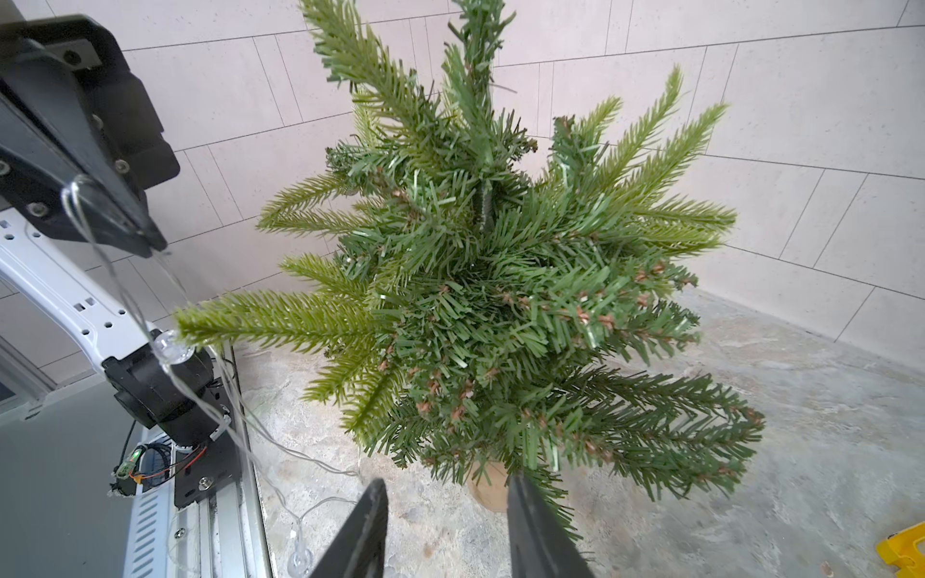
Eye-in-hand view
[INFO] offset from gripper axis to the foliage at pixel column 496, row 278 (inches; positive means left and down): (-0.9, -1.0)
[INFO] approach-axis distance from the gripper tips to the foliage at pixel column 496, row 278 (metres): 0.094
